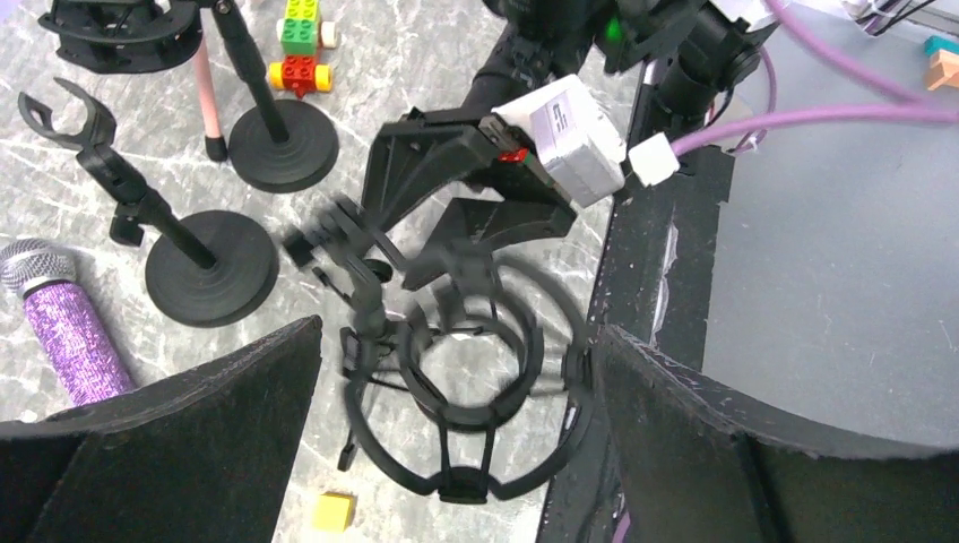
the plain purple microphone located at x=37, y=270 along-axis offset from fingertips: 17 cm
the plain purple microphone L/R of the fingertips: left
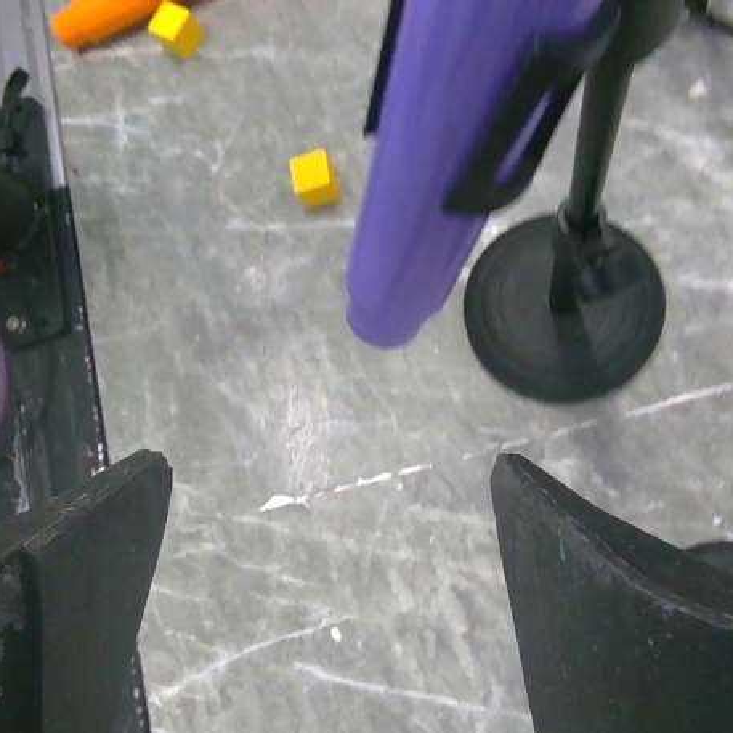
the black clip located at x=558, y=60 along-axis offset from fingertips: 4 cm
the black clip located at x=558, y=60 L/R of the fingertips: right
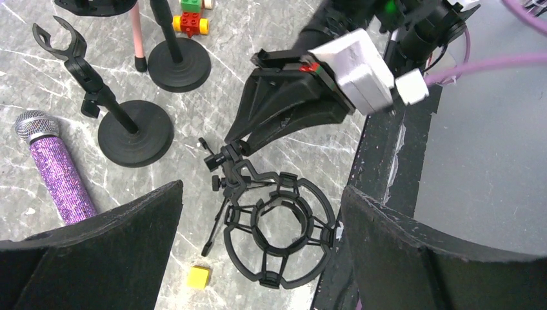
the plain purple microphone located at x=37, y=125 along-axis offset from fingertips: 20 cm
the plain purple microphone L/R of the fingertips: left
